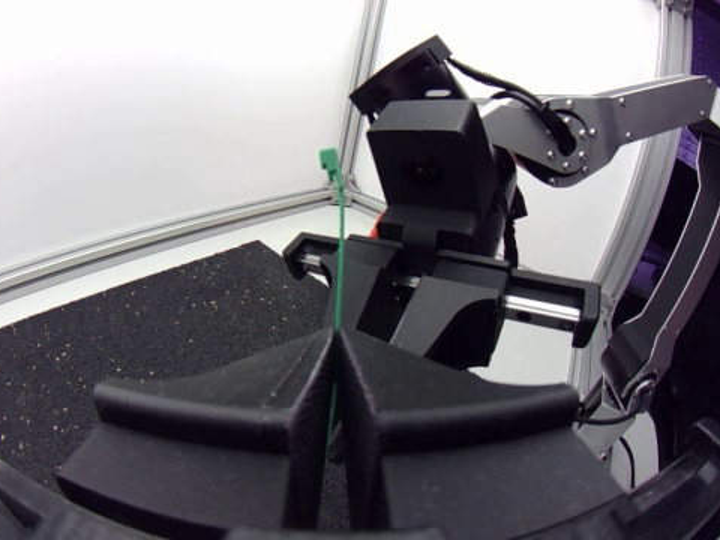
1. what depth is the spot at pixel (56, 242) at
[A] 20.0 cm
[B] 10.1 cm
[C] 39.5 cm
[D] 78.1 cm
C
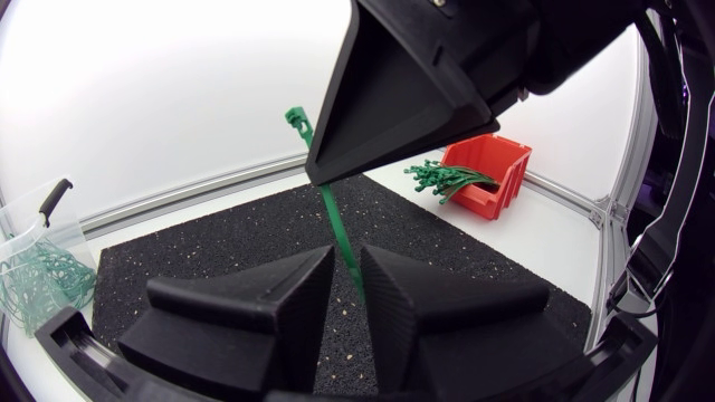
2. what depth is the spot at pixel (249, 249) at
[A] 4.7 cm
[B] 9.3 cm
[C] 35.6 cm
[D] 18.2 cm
C
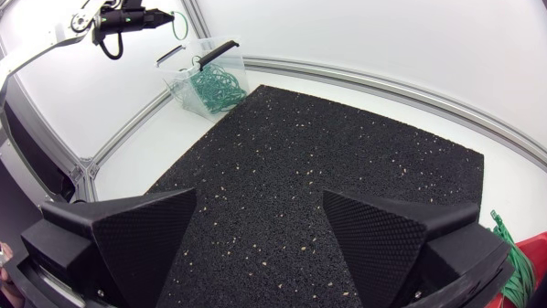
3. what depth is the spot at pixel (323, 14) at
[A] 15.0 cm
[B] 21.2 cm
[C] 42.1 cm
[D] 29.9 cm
C
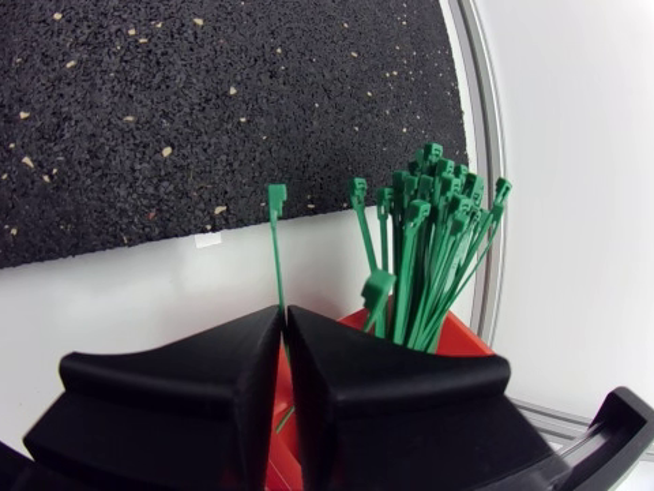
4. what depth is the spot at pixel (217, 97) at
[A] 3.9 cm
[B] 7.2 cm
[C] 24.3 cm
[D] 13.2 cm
D
